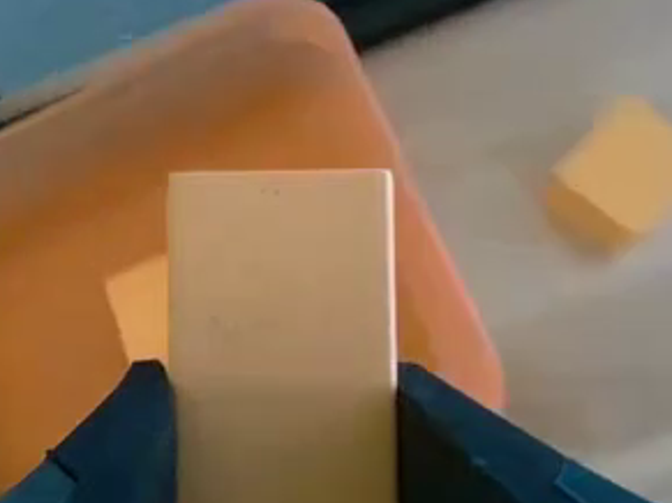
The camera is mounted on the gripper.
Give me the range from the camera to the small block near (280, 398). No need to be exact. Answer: Approx. 4 in
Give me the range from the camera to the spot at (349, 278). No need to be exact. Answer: Approx. 4 in
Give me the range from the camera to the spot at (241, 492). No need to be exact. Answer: Approx. 4 in
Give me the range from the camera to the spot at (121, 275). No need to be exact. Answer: Approx. 10 in
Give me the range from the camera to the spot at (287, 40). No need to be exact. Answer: Approx. 8 in
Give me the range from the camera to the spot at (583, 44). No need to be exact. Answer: Approx. 10 in
